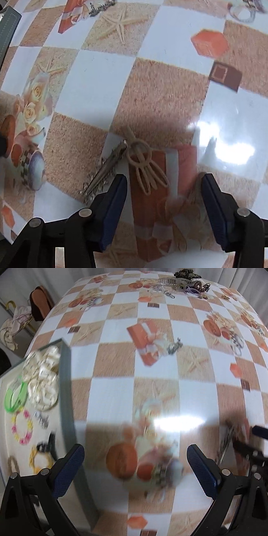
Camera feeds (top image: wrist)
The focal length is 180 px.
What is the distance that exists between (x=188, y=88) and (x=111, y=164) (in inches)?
3.31

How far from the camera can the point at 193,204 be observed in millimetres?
120

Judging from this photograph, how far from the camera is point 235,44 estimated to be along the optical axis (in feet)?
0.39

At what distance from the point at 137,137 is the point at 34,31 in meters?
0.21

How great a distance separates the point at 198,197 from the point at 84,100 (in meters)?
0.12

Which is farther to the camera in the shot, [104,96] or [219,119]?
[104,96]

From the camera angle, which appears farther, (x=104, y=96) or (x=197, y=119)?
(x=104, y=96)

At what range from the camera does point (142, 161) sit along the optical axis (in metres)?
0.13

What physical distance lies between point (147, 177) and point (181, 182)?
0.03 metres

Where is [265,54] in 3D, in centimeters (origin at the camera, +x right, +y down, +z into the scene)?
(11.1, -7.0, 11.1)

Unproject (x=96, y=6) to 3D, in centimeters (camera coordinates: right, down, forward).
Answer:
(-4.9, -14.4, 16.3)

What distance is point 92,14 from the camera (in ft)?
0.53

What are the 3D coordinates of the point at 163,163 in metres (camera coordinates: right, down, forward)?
(0.021, 0.021, 0.129)

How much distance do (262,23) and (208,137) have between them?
129 millimetres

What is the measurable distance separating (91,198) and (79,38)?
0.515ft

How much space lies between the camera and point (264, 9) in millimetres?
112

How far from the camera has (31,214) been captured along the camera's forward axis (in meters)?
0.16

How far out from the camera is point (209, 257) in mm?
110

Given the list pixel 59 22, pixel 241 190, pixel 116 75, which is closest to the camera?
pixel 241 190

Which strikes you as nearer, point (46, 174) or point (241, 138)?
point (241, 138)

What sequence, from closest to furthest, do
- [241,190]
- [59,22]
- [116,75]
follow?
1. [241,190]
2. [116,75]
3. [59,22]

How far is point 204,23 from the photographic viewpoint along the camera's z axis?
0.13 metres

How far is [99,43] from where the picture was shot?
0.507 ft
